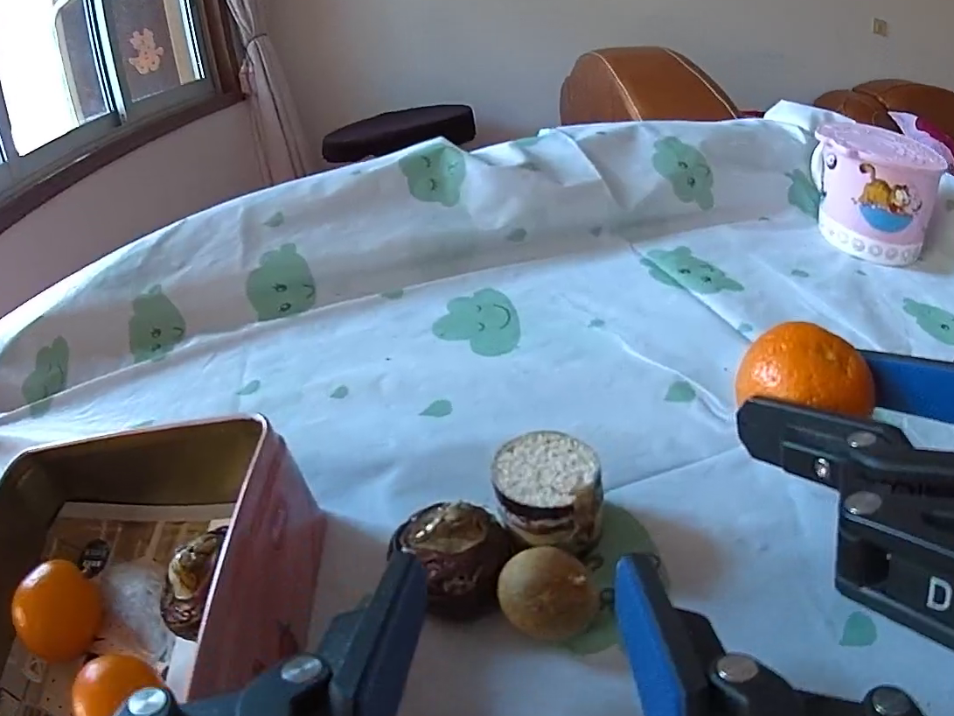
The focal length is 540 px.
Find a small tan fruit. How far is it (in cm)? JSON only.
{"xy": [547, 591], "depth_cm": 13.3}
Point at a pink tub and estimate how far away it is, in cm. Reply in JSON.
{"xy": [877, 197], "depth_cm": 27.0}
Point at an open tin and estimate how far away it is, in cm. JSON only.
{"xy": [254, 525], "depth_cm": 13.1}
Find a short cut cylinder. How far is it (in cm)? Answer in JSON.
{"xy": [549, 490], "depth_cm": 14.8}
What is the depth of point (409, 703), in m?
0.131
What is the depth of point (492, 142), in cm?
215.3
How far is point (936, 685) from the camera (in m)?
0.110
